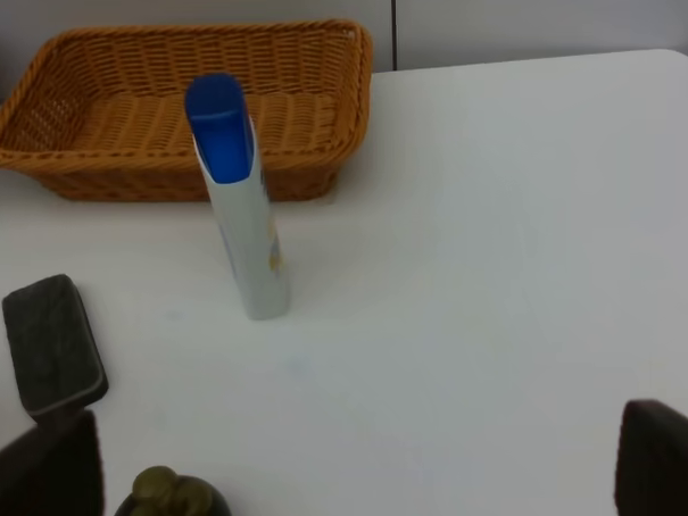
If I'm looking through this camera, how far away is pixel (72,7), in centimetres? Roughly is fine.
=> 66 centimetres.
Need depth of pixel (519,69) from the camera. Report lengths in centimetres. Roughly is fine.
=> 65 centimetres.
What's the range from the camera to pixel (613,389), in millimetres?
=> 417 millimetres.
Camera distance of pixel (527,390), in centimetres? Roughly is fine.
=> 42 centimetres.
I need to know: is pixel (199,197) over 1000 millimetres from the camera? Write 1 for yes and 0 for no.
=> 0
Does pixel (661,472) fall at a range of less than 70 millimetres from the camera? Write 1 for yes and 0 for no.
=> 0
